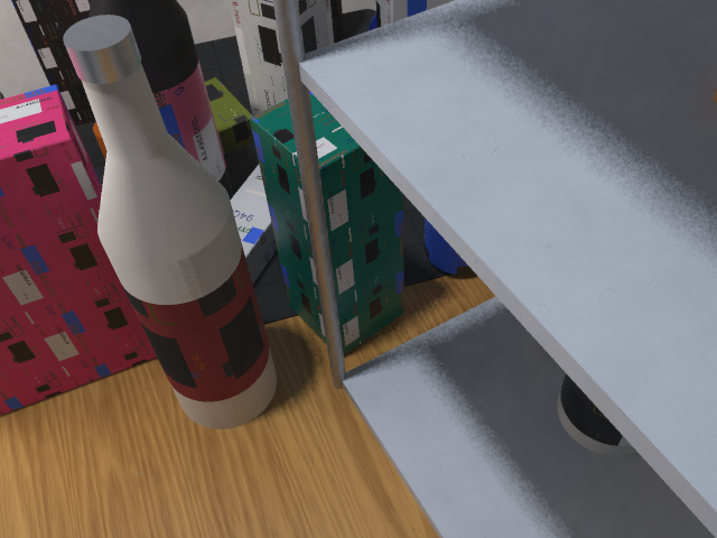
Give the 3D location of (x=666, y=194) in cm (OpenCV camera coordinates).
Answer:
(11.1, -2.7, 25.5)

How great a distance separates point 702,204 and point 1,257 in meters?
0.391

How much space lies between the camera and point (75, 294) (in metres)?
0.483

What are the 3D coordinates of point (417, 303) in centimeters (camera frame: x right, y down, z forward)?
(4.9, 2.8, 58.7)

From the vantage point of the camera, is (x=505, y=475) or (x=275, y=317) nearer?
(x=505, y=475)

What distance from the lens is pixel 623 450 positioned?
1.554 ft

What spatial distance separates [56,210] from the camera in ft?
1.412

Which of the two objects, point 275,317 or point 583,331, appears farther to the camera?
point 275,317

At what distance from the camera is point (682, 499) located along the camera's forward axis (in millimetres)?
192

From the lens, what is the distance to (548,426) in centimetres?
49.8

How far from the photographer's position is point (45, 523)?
0.482 meters

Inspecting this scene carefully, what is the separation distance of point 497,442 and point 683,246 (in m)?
0.284

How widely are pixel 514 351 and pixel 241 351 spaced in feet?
0.690

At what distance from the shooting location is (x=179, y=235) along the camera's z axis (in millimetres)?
377

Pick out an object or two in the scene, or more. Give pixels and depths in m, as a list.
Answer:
- box (350, 221): 0.456 m
- bottle (173, 239): 0.376 m

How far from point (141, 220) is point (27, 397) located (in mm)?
248

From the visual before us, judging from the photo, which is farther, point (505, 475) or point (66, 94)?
point (66, 94)

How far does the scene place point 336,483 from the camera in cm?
48.9
